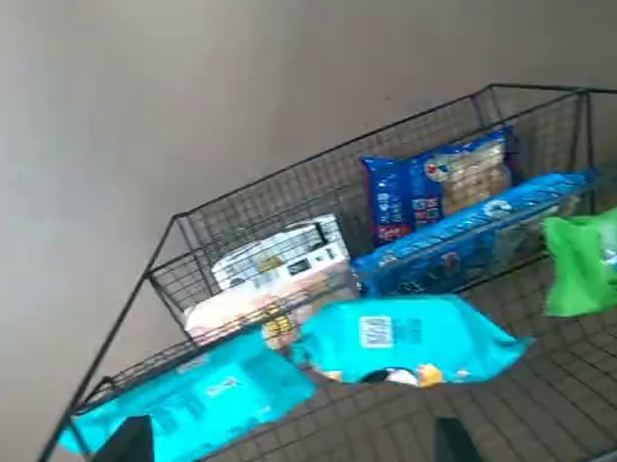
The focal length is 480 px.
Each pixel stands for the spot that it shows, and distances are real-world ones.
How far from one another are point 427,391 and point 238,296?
1.138 feet

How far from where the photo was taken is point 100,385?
257 mm

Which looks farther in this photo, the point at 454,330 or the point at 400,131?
the point at 400,131

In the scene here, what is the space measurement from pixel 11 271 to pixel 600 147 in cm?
78.5

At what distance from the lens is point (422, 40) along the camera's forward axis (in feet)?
1.985

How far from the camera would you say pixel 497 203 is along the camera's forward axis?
0.429 meters

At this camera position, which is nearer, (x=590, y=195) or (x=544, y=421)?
(x=590, y=195)

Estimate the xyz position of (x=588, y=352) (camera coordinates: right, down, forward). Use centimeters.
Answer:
(38.7, 16.9, 63.7)

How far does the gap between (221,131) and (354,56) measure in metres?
0.192

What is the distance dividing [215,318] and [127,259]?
254 millimetres

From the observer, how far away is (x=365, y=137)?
1.915ft

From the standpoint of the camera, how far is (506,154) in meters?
0.572

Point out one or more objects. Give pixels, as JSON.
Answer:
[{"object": "wire shelf", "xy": [520, 425]}]

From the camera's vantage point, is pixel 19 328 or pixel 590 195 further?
pixel 19 328

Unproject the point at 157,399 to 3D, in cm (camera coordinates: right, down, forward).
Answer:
(-7.7, 8.6, 24.0)

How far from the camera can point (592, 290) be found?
0.244 meters

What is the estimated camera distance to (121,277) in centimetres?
62.7

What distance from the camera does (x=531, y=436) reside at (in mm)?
642
